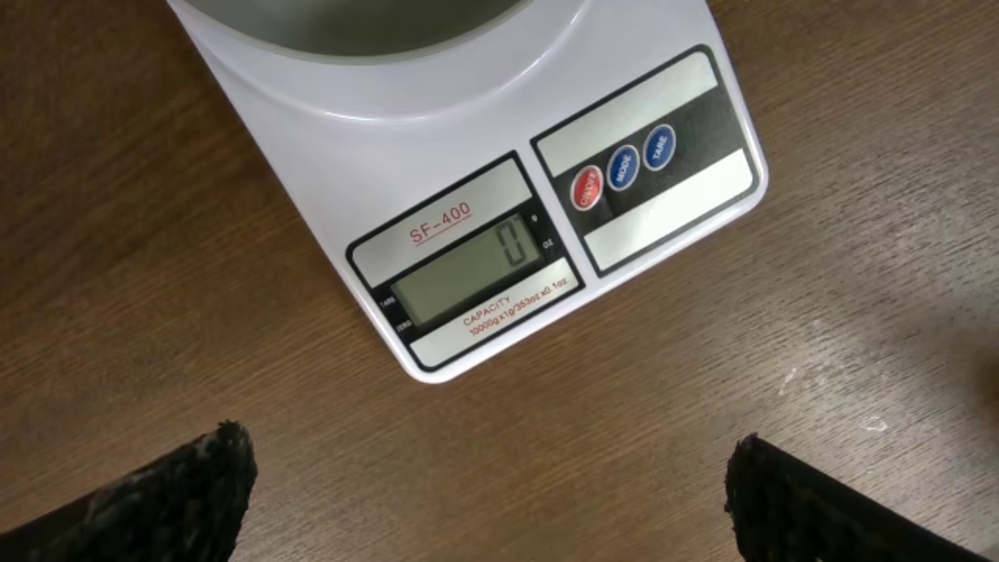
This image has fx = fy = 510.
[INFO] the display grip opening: 1.8 centimetres
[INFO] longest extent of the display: 5.2 centimetres
